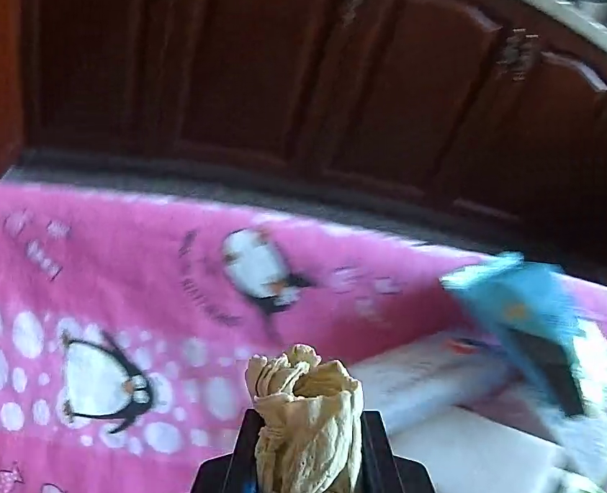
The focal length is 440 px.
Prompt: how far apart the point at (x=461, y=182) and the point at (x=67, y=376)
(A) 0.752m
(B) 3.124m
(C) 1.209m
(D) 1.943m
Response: (C) 1.209m

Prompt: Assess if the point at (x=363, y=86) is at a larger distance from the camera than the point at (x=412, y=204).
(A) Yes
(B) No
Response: (B) No

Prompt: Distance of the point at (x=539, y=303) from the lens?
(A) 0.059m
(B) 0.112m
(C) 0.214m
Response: (C) 0.214m

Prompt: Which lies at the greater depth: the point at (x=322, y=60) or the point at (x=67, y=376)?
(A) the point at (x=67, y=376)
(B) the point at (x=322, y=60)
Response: (B) the point at (x=322, y=60)

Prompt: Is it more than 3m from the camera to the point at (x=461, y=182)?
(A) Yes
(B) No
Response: (B) No

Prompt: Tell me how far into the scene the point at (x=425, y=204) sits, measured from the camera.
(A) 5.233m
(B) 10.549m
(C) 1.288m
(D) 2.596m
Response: (C) 1.288m

